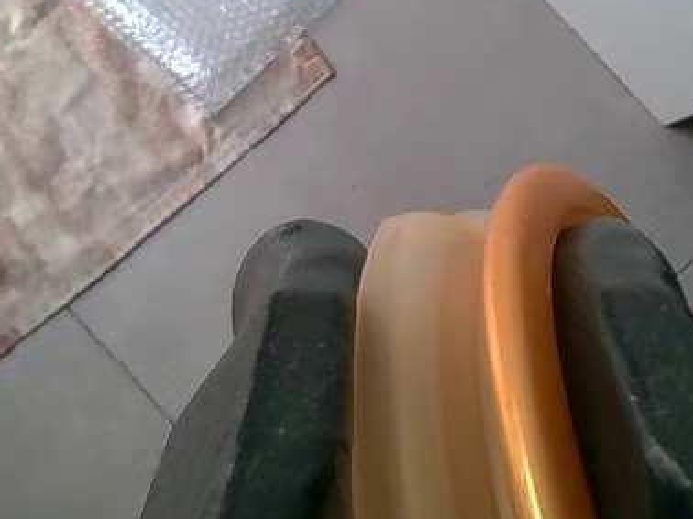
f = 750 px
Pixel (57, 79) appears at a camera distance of 64.3 cm.
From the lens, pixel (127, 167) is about 64.5 cm away.
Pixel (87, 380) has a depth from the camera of 65.8 cm.
